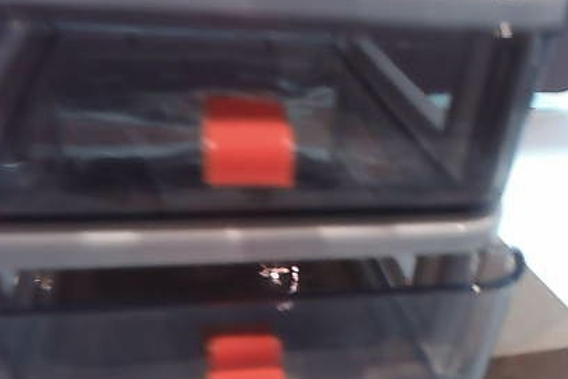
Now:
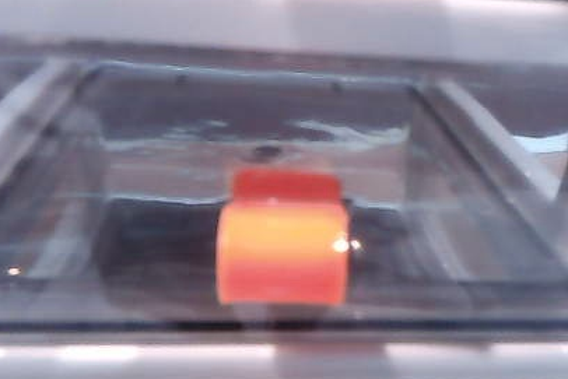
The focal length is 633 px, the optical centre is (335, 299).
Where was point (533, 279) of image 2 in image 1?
[423, 177]
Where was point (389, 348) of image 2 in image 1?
[322, 229]
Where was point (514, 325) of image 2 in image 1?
[411, 212]
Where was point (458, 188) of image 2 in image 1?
[366, 108]
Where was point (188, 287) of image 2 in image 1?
[174, 184]
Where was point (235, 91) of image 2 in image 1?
[205, 37]
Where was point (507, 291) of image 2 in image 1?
[405, 187]
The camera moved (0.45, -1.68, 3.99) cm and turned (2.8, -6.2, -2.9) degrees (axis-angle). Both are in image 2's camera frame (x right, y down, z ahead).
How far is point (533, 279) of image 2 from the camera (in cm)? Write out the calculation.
In image 1: (423, 177)
Lens distortion: small
Without the rotation = (423, 177) rotated by (-2.8, 6.2, 2.9) degrees = (499, 213)
Shift in y = 213 - 279 = -66 px
Pixels from centre = 213 - 299 = -86 px
Depth = (focal length × move down - pixels from centre × move ahead) / shift = (633 × (-1.68) - (-86) × 3.99) / (-66) = (-1063.44 - (-343.14)) / (-66) = -720.3 / (-66) = 10.9 cm
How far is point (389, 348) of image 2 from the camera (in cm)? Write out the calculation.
In image 1: (322, 229)
Lens distortion: small
Without the rotation = (322, 229) rotated by (-2.8, 6.2, 2.9) degrees = (393, 261)
Shift in y = 261 - 348 = -87 px
Pixels from centre = 261 - 299 = -38 px
Depth = (focal length × move down - pixels from centre × move ahead) / shift = (633 × (-1.68) - (-38) × 3.99) / (-87) = (-1063.44 - (-151.62)) / (-87) = -911.82 / (-87) = 10.5 cm
